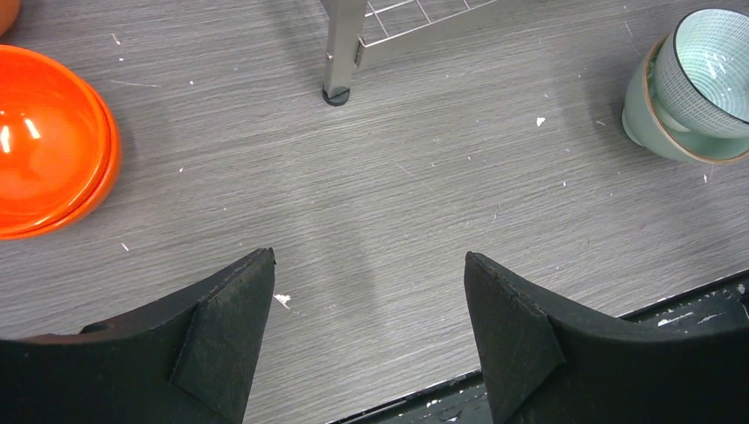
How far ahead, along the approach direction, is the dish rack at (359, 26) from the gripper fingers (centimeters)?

16 centimeters

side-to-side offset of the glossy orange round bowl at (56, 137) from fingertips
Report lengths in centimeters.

20 centimeters to the left

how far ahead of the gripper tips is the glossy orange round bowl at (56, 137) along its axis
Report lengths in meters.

0.11 meters

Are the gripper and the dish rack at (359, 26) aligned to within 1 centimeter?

No

